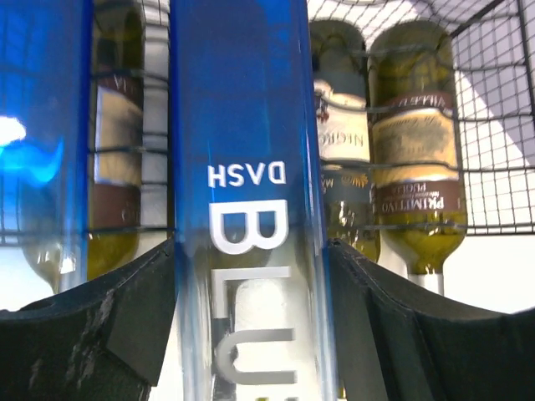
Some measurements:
1. If your eyes travel down the frame, which of the wine bottle @ 338,60 or the blue bottle @ 255,311 is the final one they meet?
the blue bottle
2. If the blue bottle @ 255,311 were pushed straight away from the wine bottle @ 338,60, which way would it move from the camera's view, right or left?
left
3. With two side-by-side cameras at this spot, which would have the smaller pixel offset between views: the blue bottle @ 255,311 or the wine bottle @ 338,60?
the wine bottle
4. Which way, left or right in the camera's view, would the blue bottle @ 255,311 move if kicked on the side turned toward the wine bottle @ 338,60?
left
5. A time-of-flight sensor at the camera times light round trips. Which gives the shorter round trip: the blue bottle @ 255,311 or the wine bottle @ 338,60?
the blue bottle
